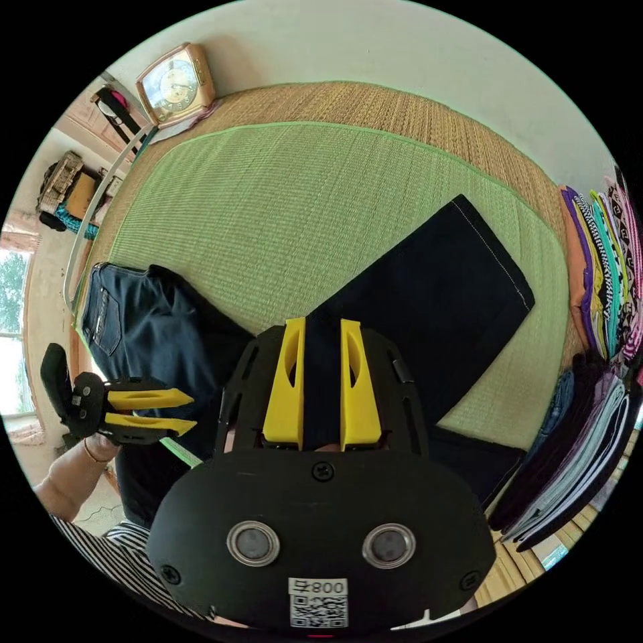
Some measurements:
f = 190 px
camera to point 444,404 distance pls
a: 43.6 centimeters
b: 91.6 centimeters
c: 20.8 centimeters
d: 9.9 centimeters
Answer: c
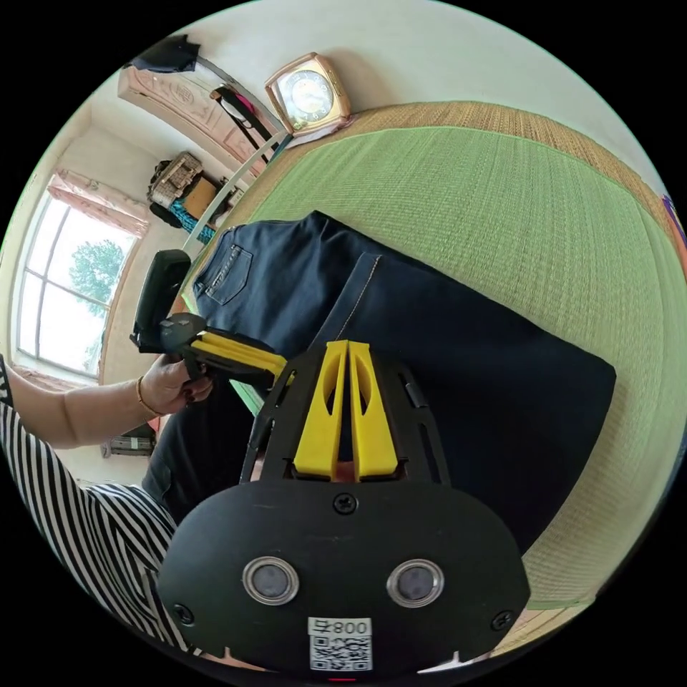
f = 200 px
camera to point 268,209 distance pls
a: 19.9 centimeters
b: 45.4 centimeters
c: 68.5 centimeters
d: 30.0 centimeters
Answer: b
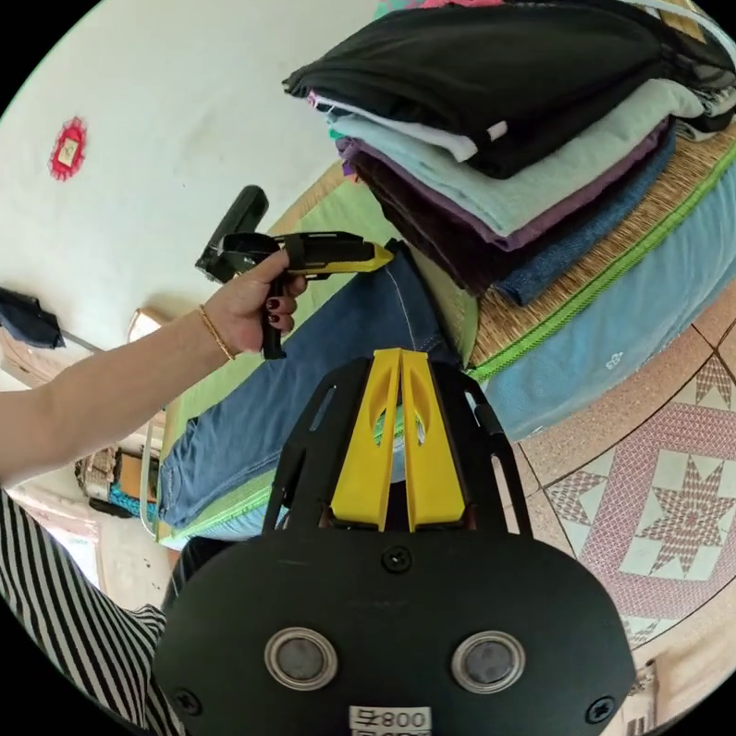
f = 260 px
camera to point 426,337 distance pls
a: 56.7 centimeters
b: 11.8 centimeters
c: 25.8 centimeters
d: 124.7 centimeters
Answer: c
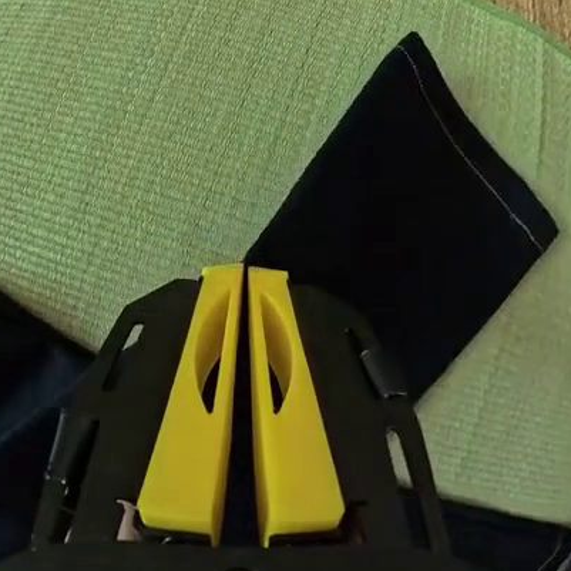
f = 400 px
camera to point 369,173 distance pls
a: 28.0 centimeters
b: 18.8 centimeters
Answer: a
